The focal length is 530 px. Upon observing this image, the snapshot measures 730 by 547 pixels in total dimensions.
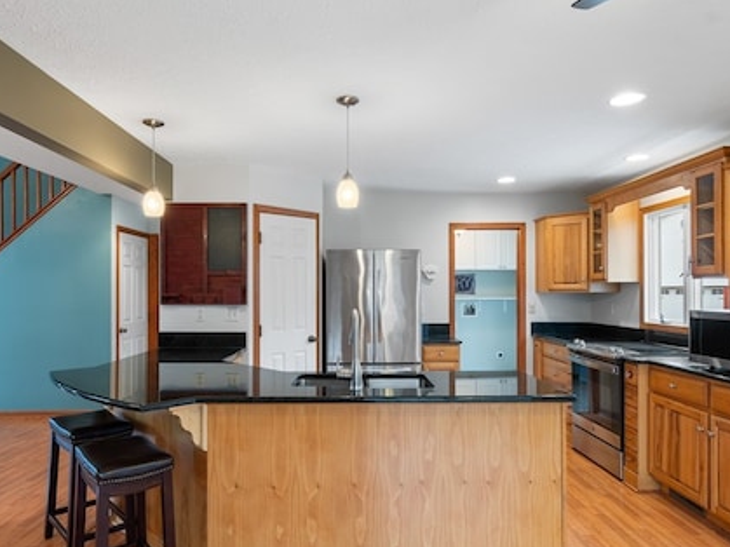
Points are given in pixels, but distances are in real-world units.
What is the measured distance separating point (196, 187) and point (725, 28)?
3.72 metres

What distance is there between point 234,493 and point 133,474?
1.57 feet

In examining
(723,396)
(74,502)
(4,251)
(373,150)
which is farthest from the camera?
(4,251)

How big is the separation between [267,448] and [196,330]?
245cm

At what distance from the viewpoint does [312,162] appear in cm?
446

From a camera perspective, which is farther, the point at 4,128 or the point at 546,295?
the point at 546,295

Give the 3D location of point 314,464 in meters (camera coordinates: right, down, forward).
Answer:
(-0.23, 0.86, 2.33)

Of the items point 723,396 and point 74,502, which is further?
point 723,396

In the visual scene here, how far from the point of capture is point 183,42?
7.55 feet

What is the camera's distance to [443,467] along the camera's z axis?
2.34 m

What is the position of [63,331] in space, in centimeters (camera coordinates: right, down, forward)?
(-308, 60, 525)

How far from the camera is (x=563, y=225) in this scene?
5.39m

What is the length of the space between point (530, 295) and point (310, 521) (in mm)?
4143

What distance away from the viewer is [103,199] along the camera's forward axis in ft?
17.2

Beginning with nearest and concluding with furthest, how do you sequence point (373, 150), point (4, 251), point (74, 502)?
1. point (74, 502)
2. point (373, 150)
3. point (4, 251)

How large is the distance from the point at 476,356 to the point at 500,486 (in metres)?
3.57

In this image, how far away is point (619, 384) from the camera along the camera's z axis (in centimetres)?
379

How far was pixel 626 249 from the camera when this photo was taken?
4792 mm

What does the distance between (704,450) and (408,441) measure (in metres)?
1.85

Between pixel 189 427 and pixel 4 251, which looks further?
pixel 4 251

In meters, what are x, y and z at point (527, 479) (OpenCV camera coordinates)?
(0.72, 0.92, 2.35)

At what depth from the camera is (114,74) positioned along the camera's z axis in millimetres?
2622

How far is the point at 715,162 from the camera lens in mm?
3398
